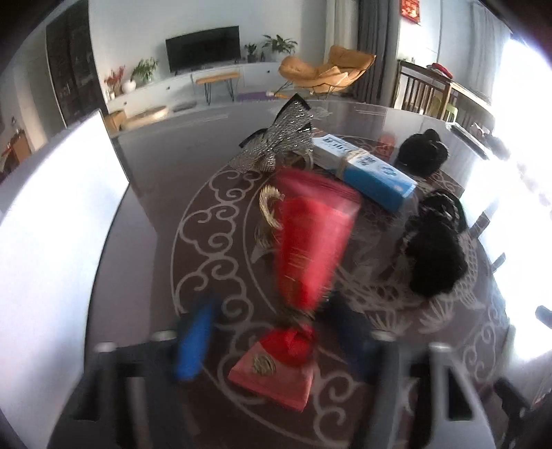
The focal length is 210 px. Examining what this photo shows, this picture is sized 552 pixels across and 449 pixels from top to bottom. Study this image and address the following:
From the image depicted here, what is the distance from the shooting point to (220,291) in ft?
0.469

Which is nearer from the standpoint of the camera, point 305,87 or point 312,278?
point 312,278

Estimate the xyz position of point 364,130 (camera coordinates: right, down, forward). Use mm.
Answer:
(161, -183, 301)

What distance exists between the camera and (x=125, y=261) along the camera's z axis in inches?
6.23

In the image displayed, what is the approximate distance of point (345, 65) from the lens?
1571 millimetres

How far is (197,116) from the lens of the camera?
0.360 meters

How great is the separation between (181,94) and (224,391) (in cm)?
287.8

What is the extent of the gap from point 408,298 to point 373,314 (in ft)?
0.113

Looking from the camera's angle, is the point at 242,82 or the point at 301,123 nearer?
the point at 301,123

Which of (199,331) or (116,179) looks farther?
(116,179)

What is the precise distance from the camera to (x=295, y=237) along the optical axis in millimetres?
83

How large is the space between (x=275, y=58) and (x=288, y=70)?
0.932 meters

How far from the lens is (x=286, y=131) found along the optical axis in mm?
166

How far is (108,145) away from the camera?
175mm

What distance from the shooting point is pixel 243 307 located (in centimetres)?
13.6

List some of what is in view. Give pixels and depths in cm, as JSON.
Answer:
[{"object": "blue box", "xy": [373, 173], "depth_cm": 18.2}, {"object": "pink packet", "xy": [273, 376], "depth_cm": 9.2}, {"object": "red pouch", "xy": [314, 238], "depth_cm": 8.0}]

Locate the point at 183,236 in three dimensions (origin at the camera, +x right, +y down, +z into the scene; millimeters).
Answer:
(-75, -1, 174)

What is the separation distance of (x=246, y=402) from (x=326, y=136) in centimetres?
26.9
